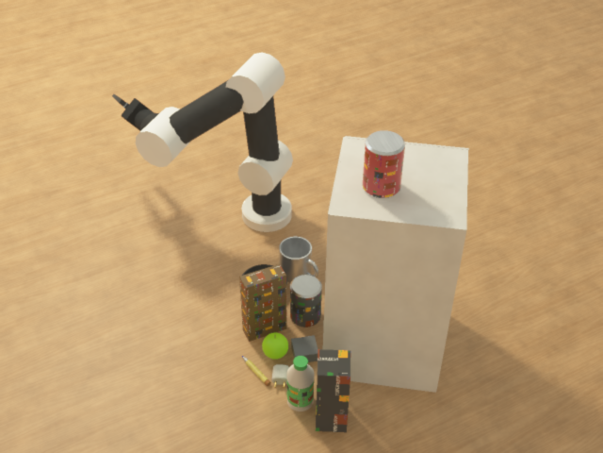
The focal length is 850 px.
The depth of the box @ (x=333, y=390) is 1.71 metres.
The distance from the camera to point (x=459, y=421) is 1.83 metres.
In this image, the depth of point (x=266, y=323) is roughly 1.97 metres.
